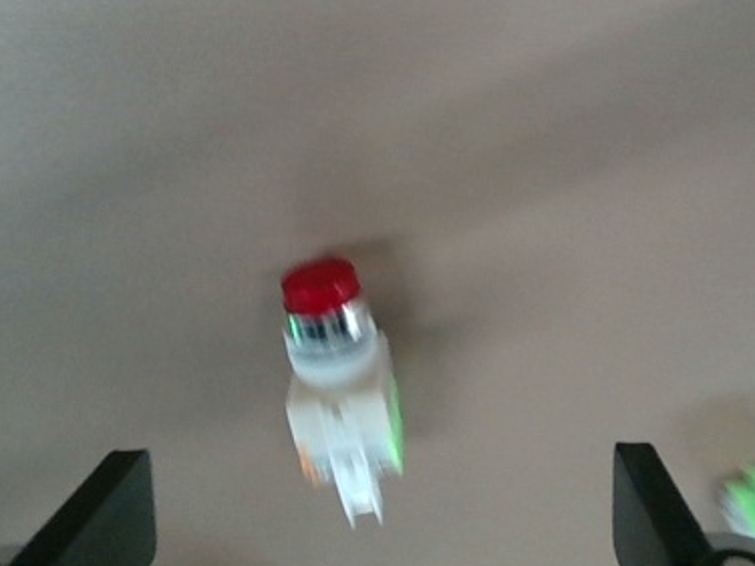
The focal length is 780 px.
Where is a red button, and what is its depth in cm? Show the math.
Position in the image: (333, 383)
Opposite edges: (324, 258), (356, 515)
Apparent span = √((356 − 324)² + (515 − 258)²) = 259 px
Actual span ≈ 8.4 cm
Depth = focal length × actual span / apparent span = 780 × 8.4 / 259 = 25.3 cm
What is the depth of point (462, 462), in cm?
28.7
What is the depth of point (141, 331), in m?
0.258
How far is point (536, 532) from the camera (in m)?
0.302
